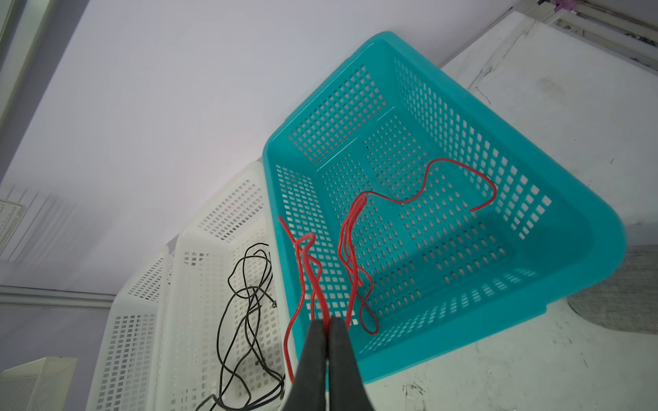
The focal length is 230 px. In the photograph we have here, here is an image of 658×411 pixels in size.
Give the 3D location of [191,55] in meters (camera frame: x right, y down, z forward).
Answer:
(-0.175, -0.176, 0.302)

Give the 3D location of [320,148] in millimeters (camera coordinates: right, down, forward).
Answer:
(-8, -87, 427)

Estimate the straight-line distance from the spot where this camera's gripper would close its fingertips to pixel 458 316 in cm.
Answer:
12.6

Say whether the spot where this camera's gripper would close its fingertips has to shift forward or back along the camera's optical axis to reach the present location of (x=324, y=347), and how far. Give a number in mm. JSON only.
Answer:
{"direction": "back", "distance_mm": 17}

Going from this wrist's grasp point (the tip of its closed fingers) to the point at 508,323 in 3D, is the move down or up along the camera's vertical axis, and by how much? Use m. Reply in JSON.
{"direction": "down", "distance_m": 0.026}

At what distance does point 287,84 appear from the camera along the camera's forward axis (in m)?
0.364

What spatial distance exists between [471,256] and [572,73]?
0.232 m

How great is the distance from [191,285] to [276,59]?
0.408 metres

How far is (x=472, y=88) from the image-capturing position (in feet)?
1.088

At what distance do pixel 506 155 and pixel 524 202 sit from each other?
4.2 centimetres

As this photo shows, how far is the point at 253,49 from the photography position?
1.035 ft

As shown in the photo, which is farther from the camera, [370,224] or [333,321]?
[370,224]

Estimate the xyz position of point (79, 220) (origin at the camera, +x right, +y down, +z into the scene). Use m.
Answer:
(-0.487, 0.040, 0.457)

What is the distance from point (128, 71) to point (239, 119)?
145 mm

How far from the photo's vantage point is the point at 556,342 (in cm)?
20.4

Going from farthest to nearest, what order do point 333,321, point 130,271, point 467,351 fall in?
point 130,271
point 467,351
point 333,321

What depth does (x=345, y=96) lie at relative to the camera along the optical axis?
377mm

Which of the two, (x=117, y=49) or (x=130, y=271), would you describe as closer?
(x=117, y=49)

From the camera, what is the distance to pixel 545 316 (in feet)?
0.698

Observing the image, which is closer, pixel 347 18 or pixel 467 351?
pixel 467 351

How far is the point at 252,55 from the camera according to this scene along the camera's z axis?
0.321 meters

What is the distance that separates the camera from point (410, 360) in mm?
174

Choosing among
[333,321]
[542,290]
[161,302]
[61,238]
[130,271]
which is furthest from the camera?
[130,271]

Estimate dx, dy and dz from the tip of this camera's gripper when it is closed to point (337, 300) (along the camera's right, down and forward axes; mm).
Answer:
(17, 71, 201)

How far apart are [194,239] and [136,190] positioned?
136 mm

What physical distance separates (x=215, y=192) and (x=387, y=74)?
1.298ft

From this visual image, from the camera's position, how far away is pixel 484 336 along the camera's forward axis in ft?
0.509
